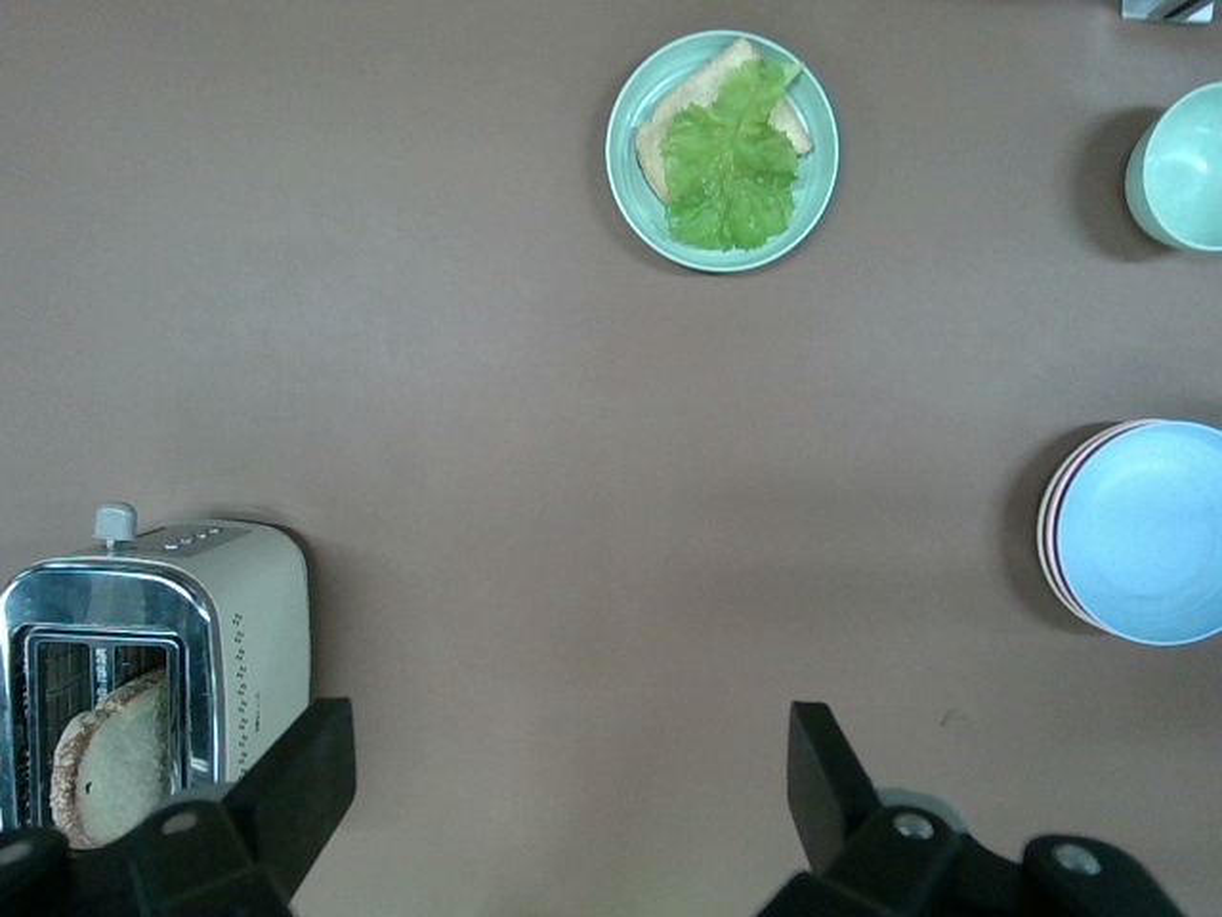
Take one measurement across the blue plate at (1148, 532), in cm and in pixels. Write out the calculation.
Actual span ≈ 19.2 cm
Edges: (1138, 428), (1138, 640)
Span in the image = 640 − 428 = 212 px
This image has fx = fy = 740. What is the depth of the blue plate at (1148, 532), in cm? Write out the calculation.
Depth = focal length × actual span / span in the image = 740 × 19.2 / 212 = 67.0 cm
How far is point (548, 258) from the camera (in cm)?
65.7
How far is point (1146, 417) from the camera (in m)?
0.682
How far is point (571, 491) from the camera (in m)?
0.677
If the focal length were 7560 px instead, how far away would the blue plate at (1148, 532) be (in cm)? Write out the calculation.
Depth = focal length × actual span / span in the image = 7560 × 19.2 / 212 = 684.7 cm
